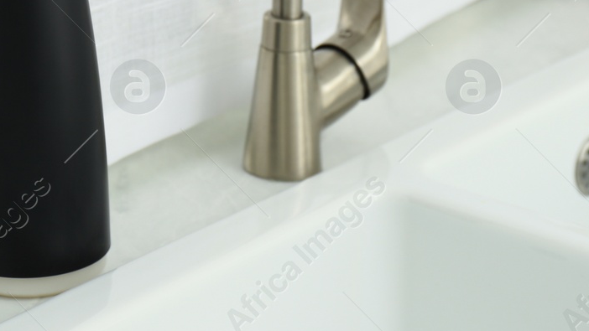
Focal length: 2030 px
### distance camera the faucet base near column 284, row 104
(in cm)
Approximately 103.1 centimetres.

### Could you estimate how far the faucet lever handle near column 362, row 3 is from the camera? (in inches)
That's 42.7 inches.

